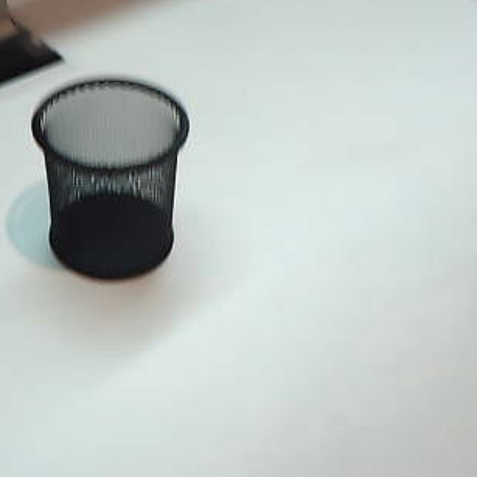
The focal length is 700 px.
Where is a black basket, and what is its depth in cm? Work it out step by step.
Location: (111, 137)
Edge pixels: (110, 80), (110, 277)
Apparent size = 277 - 80 = 197 px
Actual size: about 12.3 cm
Depth = focal length * actual size / apparent size = 700 * 12.3 / 197 = 43.7 cm
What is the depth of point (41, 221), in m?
0.484
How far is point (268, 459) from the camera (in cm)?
36.9
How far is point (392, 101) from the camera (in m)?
0.591
